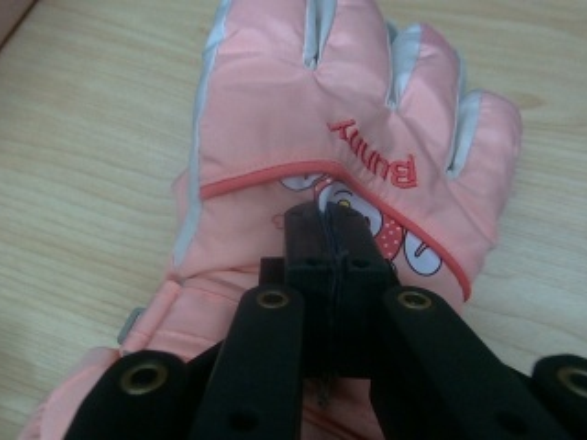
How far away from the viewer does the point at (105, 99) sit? About 21.9 centimetres.
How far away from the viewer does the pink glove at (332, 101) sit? About 11.8 centimetres.
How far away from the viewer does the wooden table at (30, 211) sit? About 19.6 centimetres.
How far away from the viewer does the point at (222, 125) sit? About 11.6 centimetres.
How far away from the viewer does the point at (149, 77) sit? About 22.3 centimetres.
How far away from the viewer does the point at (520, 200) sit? About 18.4 centimetres.
